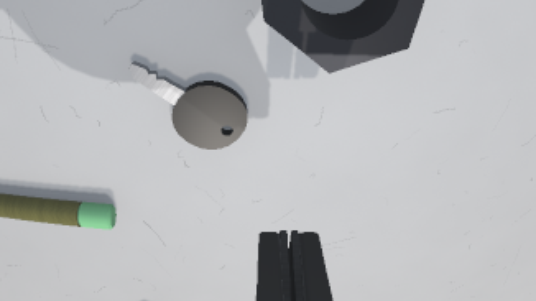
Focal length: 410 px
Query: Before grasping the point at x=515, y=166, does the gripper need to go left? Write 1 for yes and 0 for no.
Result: 0
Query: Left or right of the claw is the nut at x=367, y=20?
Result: Right.
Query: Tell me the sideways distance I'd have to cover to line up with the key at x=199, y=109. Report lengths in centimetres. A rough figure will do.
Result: Left: 3 cm.
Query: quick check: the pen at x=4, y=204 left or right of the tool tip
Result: Left.
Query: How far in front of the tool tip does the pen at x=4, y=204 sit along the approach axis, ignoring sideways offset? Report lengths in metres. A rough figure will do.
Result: 0.03 m.
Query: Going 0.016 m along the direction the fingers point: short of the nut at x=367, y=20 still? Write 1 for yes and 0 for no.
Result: 1
